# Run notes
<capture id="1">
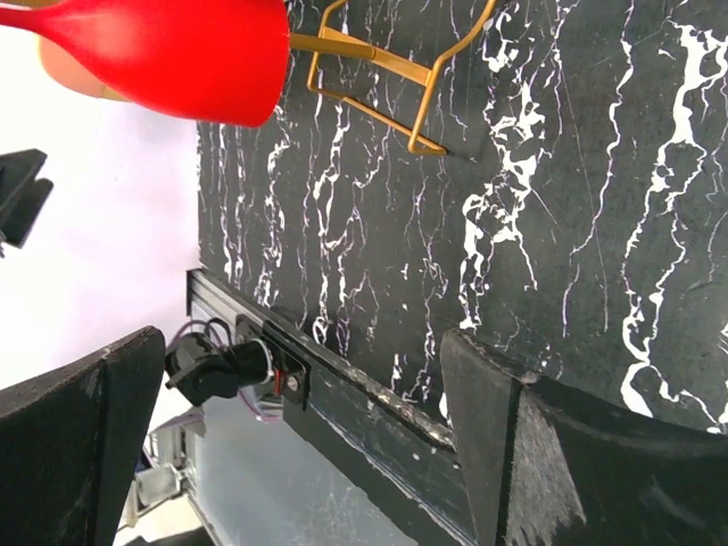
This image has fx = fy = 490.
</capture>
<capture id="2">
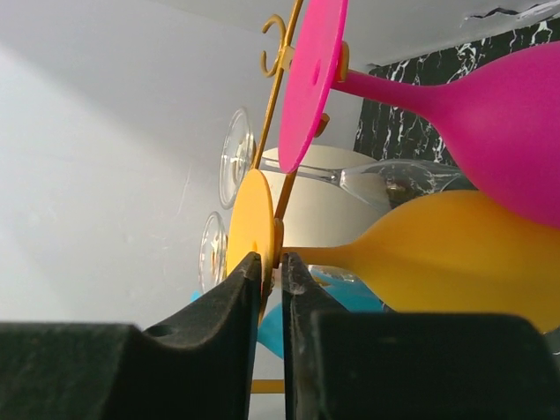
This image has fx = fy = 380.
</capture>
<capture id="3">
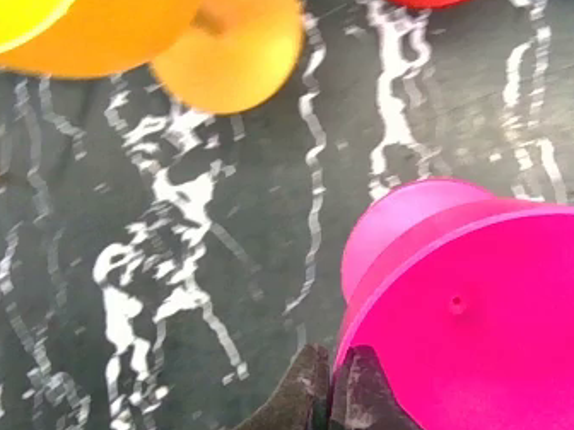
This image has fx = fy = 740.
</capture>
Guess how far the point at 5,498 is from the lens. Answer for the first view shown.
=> ~2.7 inches
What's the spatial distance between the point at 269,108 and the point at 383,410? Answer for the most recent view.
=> ~10.0 inches
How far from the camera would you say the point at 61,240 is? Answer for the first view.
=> ~29.4 inches
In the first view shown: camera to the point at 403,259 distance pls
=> ~18.7 inches
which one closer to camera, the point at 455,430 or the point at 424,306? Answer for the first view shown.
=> the point at 455,430
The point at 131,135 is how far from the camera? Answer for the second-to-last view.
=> ~27.5 inches
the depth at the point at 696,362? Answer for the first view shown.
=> ~11.9 inches
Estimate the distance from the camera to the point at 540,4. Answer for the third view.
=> ~12.2 inches
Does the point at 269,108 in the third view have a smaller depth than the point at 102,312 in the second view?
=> yes
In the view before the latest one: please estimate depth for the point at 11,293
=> ~27.3 inches
